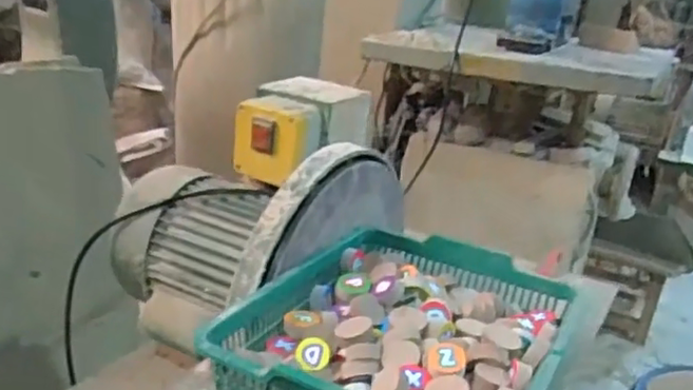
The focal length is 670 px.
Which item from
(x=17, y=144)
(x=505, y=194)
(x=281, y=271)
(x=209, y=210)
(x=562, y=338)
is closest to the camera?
(x=562, y=338)

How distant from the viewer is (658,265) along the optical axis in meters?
1.852

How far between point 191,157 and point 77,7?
97.4cm

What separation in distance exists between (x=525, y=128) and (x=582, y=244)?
25.9 centimetres

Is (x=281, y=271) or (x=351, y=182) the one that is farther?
(x=351, y=182)

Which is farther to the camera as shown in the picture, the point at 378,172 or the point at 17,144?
the point at 17,144

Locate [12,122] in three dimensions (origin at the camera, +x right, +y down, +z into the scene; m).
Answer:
(-0.566, -0.120, 1.123)

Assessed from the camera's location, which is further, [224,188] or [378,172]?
[224,188]

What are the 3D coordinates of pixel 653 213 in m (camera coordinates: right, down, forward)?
(0.797, 0.055, 1.804)

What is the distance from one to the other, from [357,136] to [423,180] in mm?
634

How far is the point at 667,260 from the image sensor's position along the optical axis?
1822mm

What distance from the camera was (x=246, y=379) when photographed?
0.461 metres

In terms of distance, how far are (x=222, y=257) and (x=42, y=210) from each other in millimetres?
624

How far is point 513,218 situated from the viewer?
4.378 feet

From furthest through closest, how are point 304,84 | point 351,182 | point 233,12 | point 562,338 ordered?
point 233,12 > point 304,84 > point 351,182 > point 562,338

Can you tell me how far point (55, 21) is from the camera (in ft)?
4.061

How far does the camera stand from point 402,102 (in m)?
1.488

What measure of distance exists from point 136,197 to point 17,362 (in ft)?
1.940

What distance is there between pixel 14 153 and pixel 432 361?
3.029 feet

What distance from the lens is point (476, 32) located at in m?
1.373

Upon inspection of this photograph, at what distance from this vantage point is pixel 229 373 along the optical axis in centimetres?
47.2

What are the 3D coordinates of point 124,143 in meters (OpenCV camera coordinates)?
(-0.884, -0.199, 2.662)

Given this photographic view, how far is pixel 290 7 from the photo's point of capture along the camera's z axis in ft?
6.684
